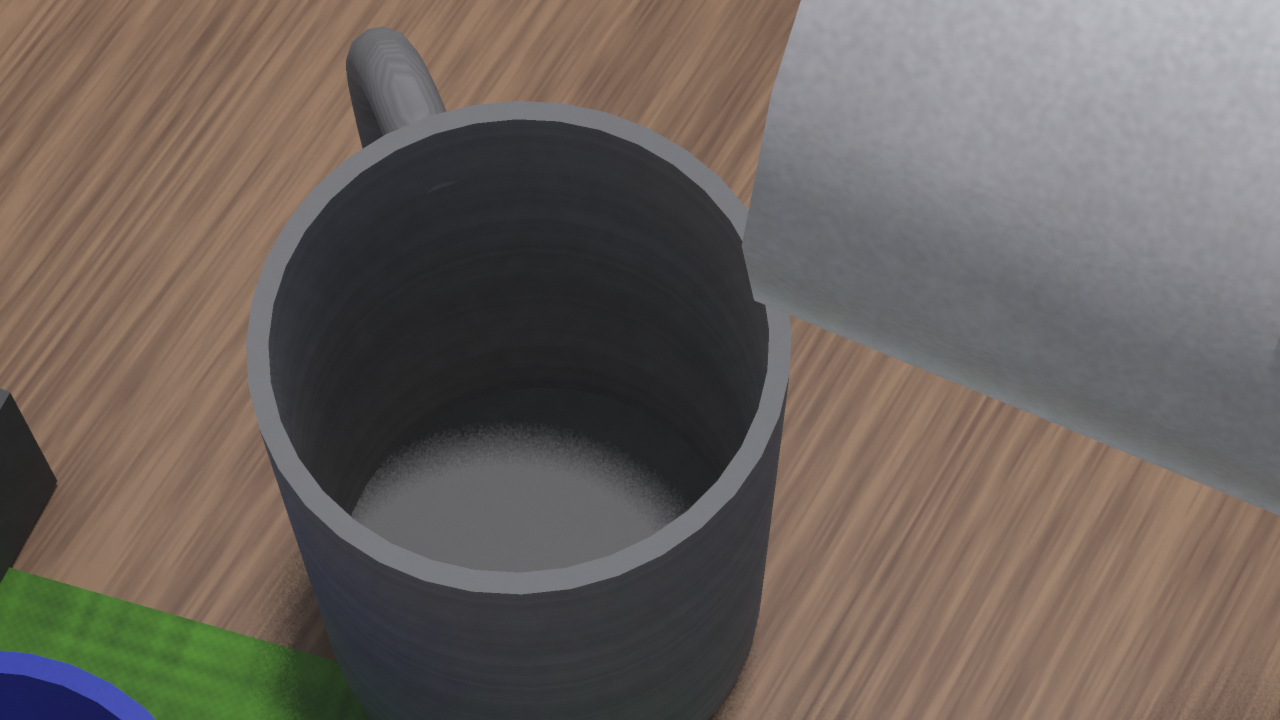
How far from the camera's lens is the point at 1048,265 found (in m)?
0.177

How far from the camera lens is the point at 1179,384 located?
0.593 feet

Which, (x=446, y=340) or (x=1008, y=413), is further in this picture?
(x=1008, y=413)

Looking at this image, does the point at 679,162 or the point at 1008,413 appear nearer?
the point at 679,162

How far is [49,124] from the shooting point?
1.575 feet

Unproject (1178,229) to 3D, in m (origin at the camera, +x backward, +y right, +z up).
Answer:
(-0.171, 0.035, 0.009)

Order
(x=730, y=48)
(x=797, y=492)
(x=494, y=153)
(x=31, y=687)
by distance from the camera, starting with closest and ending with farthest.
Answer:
(x=31, y=687)
(x=494, y=153)
(x=797, y=492)
(x=730, y=48)

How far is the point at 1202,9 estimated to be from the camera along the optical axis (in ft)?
0.539

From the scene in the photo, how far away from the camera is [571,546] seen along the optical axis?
44.0 centimetres

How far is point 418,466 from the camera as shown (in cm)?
44.6

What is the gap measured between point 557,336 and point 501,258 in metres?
0.030

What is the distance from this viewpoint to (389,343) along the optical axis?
0.414 m

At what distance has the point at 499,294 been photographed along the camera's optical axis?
1.371 ft

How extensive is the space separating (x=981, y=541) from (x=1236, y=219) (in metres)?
0.280

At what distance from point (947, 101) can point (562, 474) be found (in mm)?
277

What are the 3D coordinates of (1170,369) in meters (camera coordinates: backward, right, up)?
(-0.180, 0.036, -0.001)

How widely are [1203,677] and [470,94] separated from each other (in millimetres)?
168
